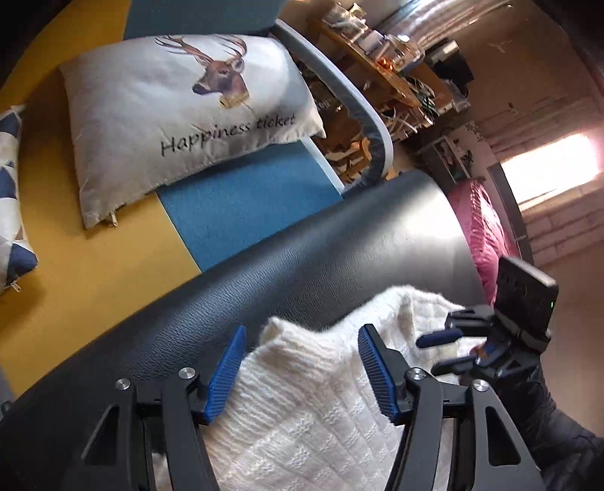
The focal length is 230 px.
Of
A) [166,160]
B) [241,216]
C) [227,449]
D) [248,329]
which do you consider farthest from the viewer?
[241,216]

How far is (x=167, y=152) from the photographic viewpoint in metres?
0.256

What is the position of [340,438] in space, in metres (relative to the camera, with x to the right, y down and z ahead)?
(0.027, 0.122, 0.127)

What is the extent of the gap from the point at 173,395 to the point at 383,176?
1.690ft

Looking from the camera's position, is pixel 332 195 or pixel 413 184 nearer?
pixel 413 184

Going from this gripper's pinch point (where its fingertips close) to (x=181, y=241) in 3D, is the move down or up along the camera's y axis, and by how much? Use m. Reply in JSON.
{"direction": "up", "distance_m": 0.067}

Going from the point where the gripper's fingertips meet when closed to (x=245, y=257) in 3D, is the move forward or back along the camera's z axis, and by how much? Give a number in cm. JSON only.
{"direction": "forward", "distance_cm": 3.3}

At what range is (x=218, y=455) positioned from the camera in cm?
8.2

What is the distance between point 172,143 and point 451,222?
1.923 feet

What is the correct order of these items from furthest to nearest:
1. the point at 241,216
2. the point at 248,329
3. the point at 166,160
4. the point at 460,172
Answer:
the point at 460,172 → the point at 241,216 → the point at 166,160 → the point at 248,329

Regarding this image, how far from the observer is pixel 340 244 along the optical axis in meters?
0.209

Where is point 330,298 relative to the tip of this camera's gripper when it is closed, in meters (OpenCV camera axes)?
(0.023, -0.007, 0.054)

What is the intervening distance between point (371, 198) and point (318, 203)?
0.723 ft

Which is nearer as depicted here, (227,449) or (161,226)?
(227,449)

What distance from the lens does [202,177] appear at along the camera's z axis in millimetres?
342

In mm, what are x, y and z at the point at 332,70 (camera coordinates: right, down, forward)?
(66, -428, 377)

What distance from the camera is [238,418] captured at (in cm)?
9.6

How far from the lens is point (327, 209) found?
240 millimetres

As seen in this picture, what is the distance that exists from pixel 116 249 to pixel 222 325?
0.234 m

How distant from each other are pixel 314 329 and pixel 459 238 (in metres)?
0.500

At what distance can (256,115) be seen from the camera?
0.339 m

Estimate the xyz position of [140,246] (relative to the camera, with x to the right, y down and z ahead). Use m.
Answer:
(-0.219, -0.024, 0.260)

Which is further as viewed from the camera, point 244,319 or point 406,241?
point 406,241

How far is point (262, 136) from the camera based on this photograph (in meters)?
0.381

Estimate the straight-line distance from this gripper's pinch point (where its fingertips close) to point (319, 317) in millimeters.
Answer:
44

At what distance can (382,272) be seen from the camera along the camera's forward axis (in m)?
0.235

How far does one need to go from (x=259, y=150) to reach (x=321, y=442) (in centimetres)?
47.5
